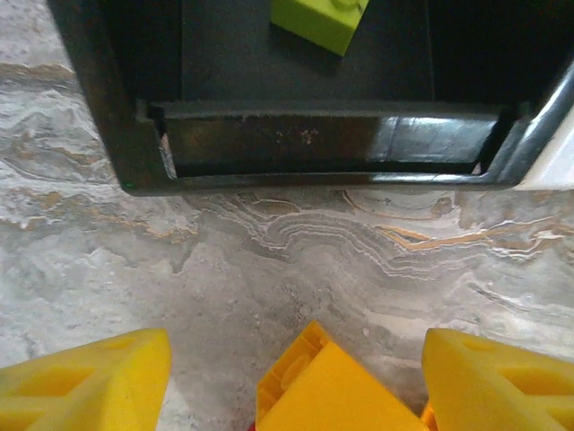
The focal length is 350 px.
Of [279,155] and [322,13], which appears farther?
[322,13]

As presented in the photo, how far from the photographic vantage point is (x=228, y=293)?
0.418 feet

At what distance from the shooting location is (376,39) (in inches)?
5.45

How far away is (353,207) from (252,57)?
6.9cm

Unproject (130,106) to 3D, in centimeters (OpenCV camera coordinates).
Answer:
(-3.7, -2.5, 8.0)

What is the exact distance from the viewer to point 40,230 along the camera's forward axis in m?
0.124

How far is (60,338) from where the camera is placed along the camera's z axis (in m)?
0.121

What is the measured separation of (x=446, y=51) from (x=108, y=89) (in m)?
0.117

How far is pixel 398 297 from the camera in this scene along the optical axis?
0.133 meters

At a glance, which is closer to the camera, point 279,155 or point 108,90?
point 108,90

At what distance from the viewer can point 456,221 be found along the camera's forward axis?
0.138 m

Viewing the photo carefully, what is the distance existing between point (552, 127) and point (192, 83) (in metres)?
0.116

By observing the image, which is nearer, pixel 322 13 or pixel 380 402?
pixel 380 402

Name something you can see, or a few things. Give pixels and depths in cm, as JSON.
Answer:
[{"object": "orange-yellow plastic lego brick", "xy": [336, 391], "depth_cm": 9.7}]

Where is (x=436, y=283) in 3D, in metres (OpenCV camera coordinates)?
(0.056, 0.026, 0.135)

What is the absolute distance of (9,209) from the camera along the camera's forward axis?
123 millimetres

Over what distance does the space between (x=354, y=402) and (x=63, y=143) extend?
5.16 inches

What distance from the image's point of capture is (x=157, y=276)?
0.126m
